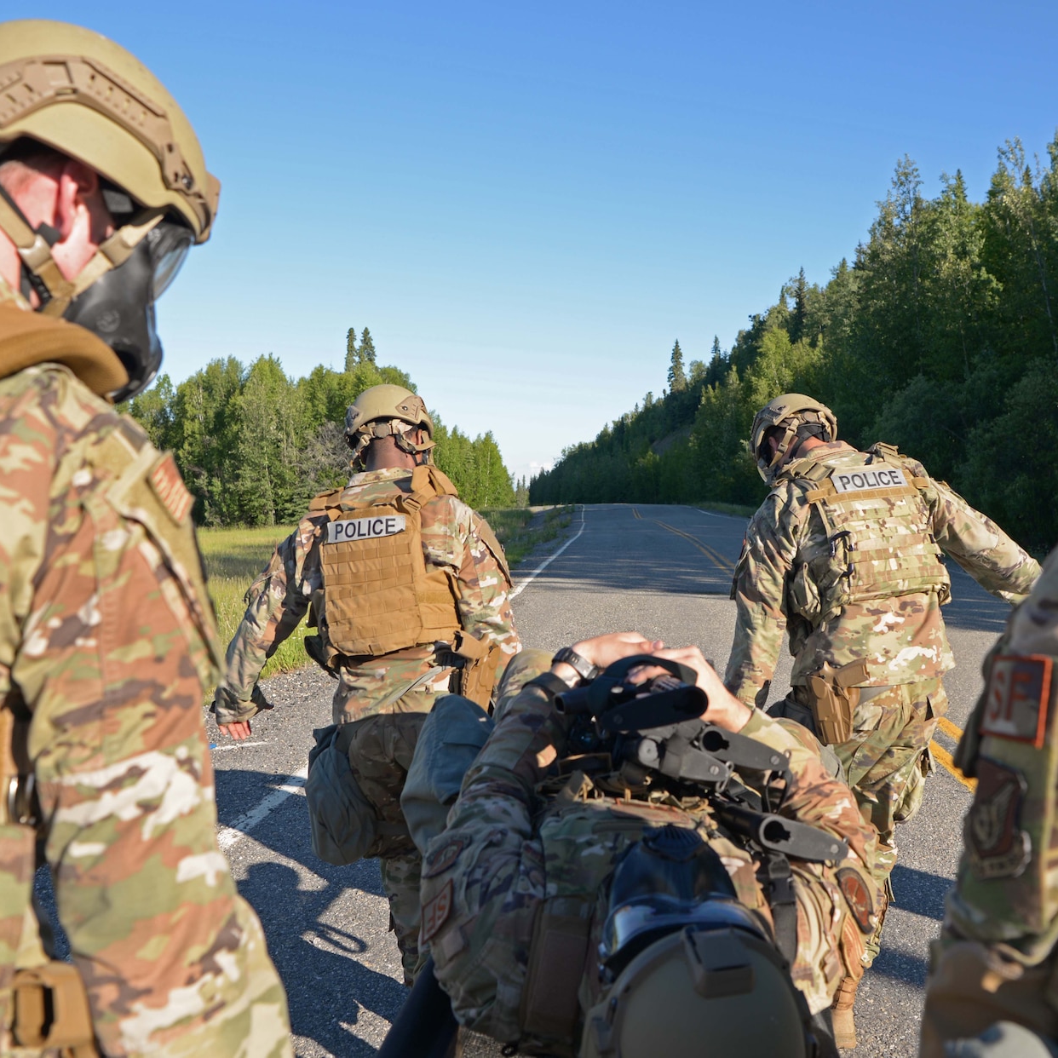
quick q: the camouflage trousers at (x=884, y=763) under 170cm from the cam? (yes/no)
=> No.
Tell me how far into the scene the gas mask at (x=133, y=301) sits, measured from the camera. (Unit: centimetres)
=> 117.5
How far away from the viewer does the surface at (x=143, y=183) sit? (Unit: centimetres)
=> 113.9
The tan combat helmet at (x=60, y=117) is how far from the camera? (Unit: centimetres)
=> 108.5
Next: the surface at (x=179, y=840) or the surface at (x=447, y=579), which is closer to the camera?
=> surface at (x=179, y=840)
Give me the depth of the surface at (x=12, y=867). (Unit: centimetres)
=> 95.8
